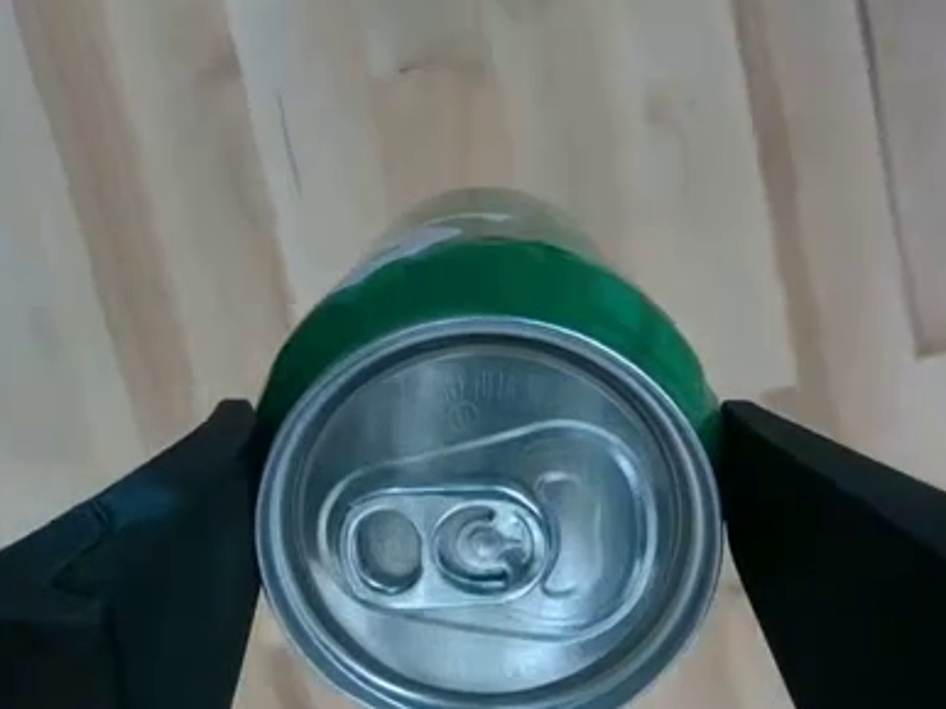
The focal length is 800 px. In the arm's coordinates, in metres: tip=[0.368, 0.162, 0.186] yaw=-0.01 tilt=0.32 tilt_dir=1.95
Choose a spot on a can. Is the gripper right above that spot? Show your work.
Can: at (488, 511)
Where the gripper would land: (518, 446)
Error right in the picture: about -0.003 m
Error up in the picture: about -0.003 m
Picture right, in the arm's axes = (cos(yaw), sin(yaw)) = (cos(-0.01), sin(-0.01)) = (1.000, -0.010)
Picture up, in the arm's axes = (-sin(yaw), cos(yaw)) = (0.010, 1.000)
Move = error right * picture right + error up * picture up = -0.003 * (1.000, -0.010) + (-0.003) * (0.010, 1.000) = (-0.003, -0.003) m
Target = tip + move = (0.368, 0.162) + (-0.003, -0.003) = (0.365, 0.159) m
Length of the move = sqrt((-0.003)^2 + (-0.003)^2) = 0.004 m
Lined up (within 0.02 m)? 0.004 < 0.02, so yes
